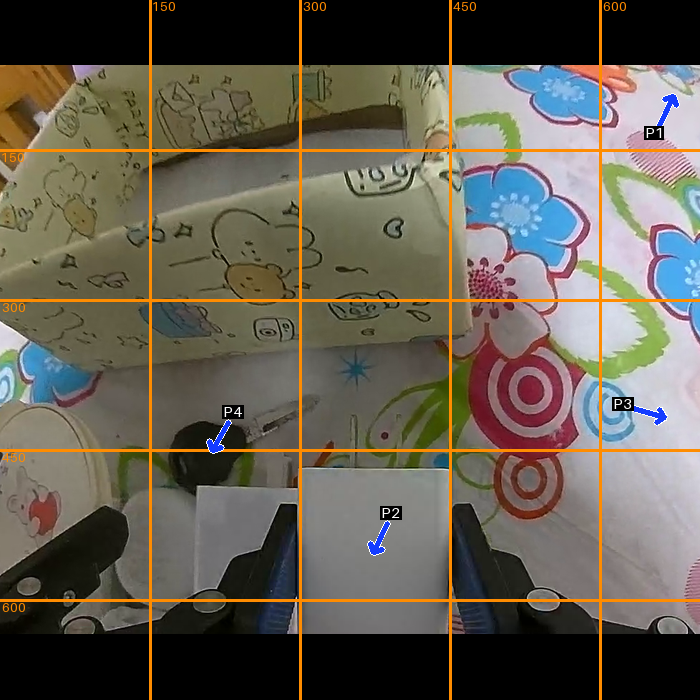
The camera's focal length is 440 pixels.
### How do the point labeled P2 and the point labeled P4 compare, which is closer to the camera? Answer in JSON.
{"result": "point labeled P2"}

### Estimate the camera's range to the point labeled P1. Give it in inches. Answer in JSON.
{"result_in": 9.8}

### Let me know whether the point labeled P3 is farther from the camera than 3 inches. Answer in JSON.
{"result": true}

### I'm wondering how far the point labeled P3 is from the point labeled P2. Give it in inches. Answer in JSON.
{"result_in": 6.0}

